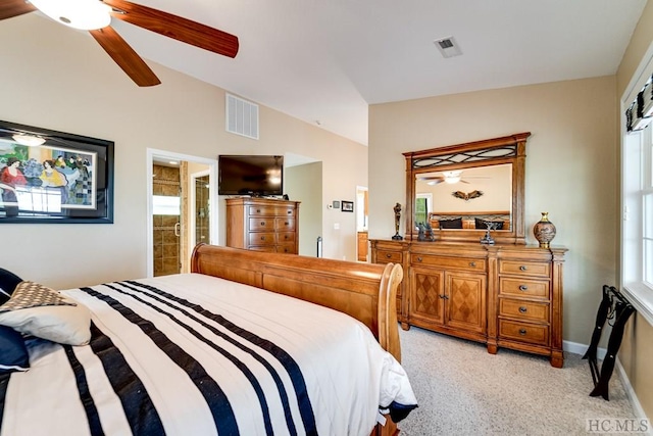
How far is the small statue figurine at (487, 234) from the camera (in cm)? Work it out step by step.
Opposite edges: (487, 221), (487, 244)
Physical size ≈ 24.5 cm
Size in the image = 244 - 221 = 23 px
Focal length ≈ 280 px
Distance = focal length * physical size / size in the image = 280 * 24.5 / 23 = 298.3 cm
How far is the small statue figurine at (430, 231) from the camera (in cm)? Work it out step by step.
Opposite edges: (427, 221), (431, 241)
Physical size ≈ 23.8 cm
Size in the image = sqrt((431 - 427)^2 + (241 - 221)^2) = 20 px
Distance = focal length * physical size / size in the image = 280 * 23.8 / 20 = 333.2 cm
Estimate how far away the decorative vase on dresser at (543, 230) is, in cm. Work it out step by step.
Opposite edges: (544, 211), (544, 248)
Physical size ≈ 33.3 cm
Size in the image = 248 - 211 = 37 px
Distance = focal length * physical size / size in the image = 280 * 33.3 / 37 = 252.0 cm
